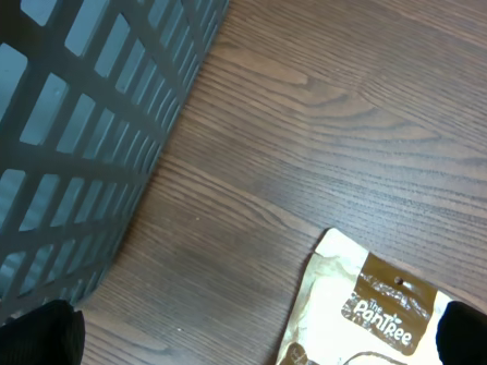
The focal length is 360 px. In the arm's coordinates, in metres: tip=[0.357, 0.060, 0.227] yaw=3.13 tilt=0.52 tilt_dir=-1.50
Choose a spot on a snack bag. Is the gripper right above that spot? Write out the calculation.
Snack bag: at (358, 339)
Going straight down, the gripper lands at: (258, 248)
Error right in the picture ≈ 0.087 m
Error up in the picture ≈ -0.074 m
Picture right, in the arm's axes = (cos(yaw), sin(yaw)) = (cos(3.13), sin(3.13)) = (-1.000, 0.012)
Picture up, in the arm's axes = (-sin(yaw), cos(yaw)) = (-0.012, -1.000)
Move = error right × picture right + error up × picture up = 0.087 × (-1.000, 0.012) + (-0.074) × (-0.012, -1.000) = (-0.086, 0.075) m
New position = tip + move = (0.357, 0.060) + (-0.086, 0.075) = (0.271, 0.135) m
Length of the move = √((-0.086)² + 0.075²) = 0.114 m
Lined up (within 0.02 m)? 0.114 ≥ 0.02, so no
